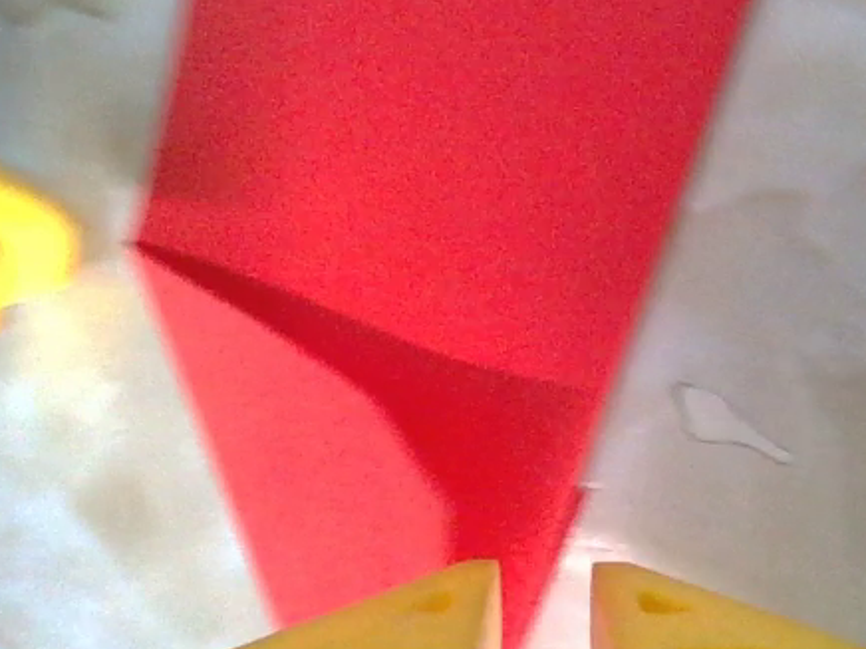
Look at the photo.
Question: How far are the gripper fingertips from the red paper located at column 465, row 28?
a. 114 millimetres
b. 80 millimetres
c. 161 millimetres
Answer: b

